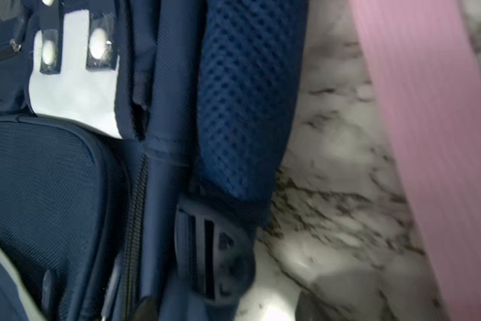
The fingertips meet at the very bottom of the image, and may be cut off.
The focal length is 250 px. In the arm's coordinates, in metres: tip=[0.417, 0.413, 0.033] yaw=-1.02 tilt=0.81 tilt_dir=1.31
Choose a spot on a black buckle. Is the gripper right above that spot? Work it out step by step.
Black buckle: at (215, 257)
Going straight down, the gripper lands at: (256, 300)
Offset right in the image ≈ 0.004 m
Offset up in the image ≈ 0.023 m
Image right, in the arm's axes = (cos(yaw), sin(yaw)) = (cos(-1.02), sin(-1.02)) = (0.523, -0.852)
Image up, in the arm's axes = (-sin(yaw), cos(yaw)) = (0.852, 0.523)
Move = offset right × image right + offset up × image up = 0.004 × (0.523, -0.852) + 0.023 × (0.852, 0.523) = (0.022, 0.009) m
New position = tip + move = (0.417, 0.413) + (0.022, 0.009) = (0.439, 0.422) m
Distance to move = √(0.022² + 0.009²) = 0.024 m
Lined up (within 0.02 m)? 0.024 ≥ 0.02, so no
